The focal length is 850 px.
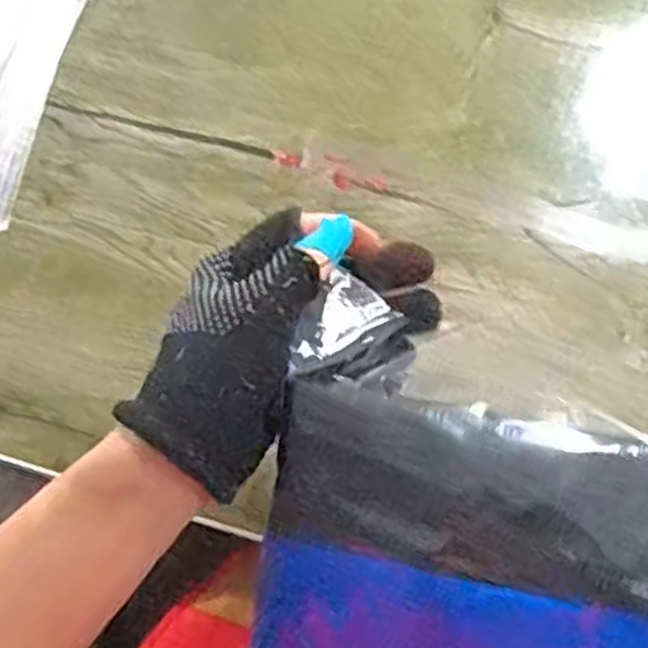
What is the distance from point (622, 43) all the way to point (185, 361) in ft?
1.20

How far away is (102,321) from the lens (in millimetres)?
504

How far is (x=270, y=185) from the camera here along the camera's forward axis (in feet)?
1.72

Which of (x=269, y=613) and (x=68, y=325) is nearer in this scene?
(x=269, y=613)

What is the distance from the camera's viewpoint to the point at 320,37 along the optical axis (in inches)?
22.07

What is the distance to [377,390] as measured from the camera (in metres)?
0.35

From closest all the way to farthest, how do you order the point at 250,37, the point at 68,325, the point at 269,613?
the point at 269,613 → the point at 68,325 → the point at 250,37

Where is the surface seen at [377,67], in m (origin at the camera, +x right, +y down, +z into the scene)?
(0.035, -0.161, 0.544)

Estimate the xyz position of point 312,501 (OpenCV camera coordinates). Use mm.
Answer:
(-4, 75, 355)

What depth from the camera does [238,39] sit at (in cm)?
56.7

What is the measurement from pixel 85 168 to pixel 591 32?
326mm

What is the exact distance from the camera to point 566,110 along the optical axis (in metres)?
0.52

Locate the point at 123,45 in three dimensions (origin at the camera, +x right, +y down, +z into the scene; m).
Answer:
(-0.125, -0.176, 0.569)

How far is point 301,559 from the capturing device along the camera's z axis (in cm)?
35.9

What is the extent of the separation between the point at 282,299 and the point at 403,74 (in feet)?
0.85

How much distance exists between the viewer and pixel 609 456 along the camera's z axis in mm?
333

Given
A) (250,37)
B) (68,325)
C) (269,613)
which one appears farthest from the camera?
(250,37)

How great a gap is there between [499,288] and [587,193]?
0.275ft

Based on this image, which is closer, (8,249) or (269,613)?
(269,613)

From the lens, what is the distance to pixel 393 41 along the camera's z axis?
0.55m

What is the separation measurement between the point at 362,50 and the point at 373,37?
0.039ft

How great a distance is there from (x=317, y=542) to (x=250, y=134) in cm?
28.0
